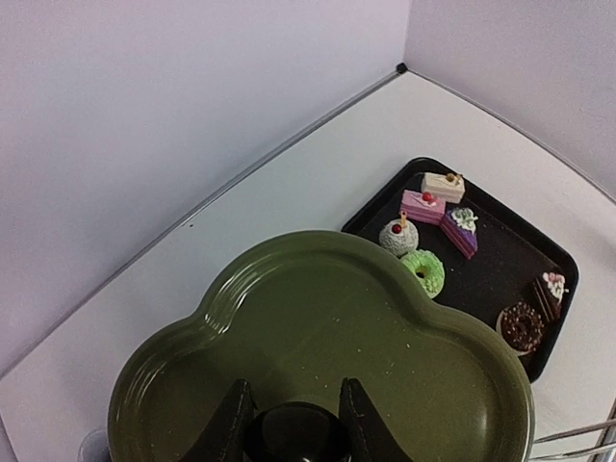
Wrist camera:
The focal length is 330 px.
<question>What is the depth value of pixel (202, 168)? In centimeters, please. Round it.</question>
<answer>50</answer>
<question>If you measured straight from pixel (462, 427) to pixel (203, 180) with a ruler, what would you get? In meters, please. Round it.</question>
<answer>0.49</answer>
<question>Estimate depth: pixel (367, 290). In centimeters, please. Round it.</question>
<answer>16</answer>
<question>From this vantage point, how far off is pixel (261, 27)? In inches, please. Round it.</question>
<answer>16</answer>
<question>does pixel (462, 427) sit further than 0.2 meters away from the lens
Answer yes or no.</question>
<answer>no</answer>
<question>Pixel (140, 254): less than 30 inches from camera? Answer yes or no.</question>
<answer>yes</answer>
